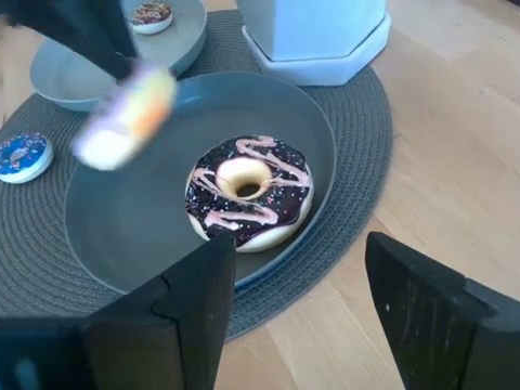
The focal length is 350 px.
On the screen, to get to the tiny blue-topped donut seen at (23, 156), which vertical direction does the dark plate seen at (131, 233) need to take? up
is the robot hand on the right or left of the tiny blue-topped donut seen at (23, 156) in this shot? right
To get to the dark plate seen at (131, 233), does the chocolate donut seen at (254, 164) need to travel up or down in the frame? down
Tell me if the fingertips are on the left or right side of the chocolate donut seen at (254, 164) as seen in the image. right
